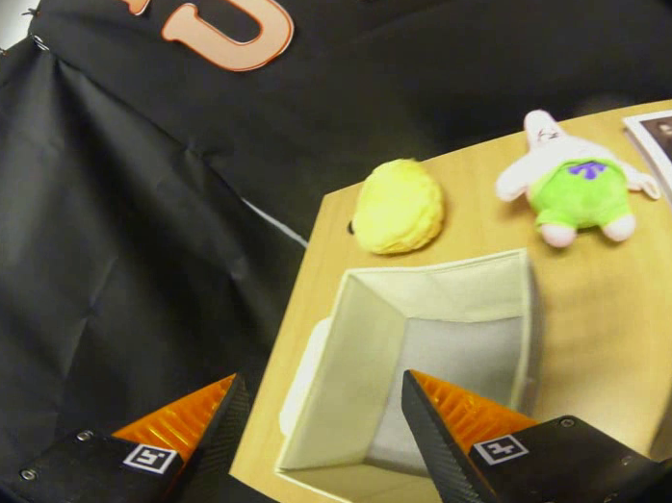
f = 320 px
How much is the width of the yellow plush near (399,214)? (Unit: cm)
It measures about 13.6 cm.
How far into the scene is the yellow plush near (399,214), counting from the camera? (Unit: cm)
I'd estimate 44.9 cm.
